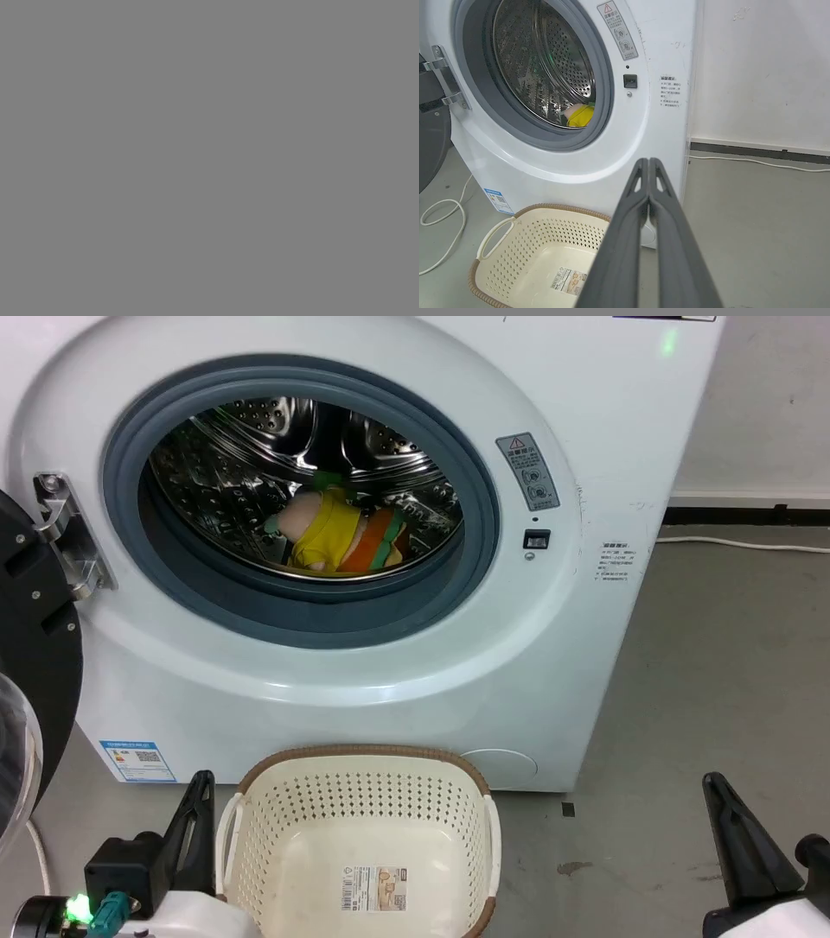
- camera range to point [823, 231]: 57 centimetres
- more distant of point [740, 242] / point [623, 151]: Point [740, 242]
- Euclidean point [796, 266]–point [823, 231]: 18 centimetres
- point [796, 266] depth (from camera): 51 centimetres
